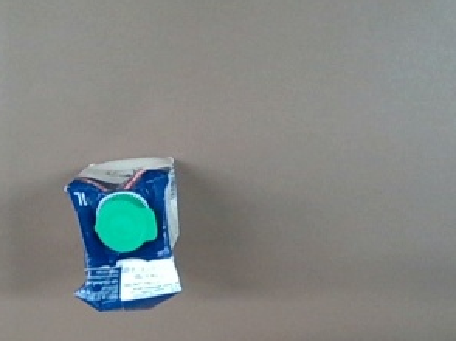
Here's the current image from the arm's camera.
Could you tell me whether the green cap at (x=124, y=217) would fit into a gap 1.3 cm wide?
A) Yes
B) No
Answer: B) No
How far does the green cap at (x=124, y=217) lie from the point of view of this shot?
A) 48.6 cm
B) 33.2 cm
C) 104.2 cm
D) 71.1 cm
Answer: B) 33.2 cm
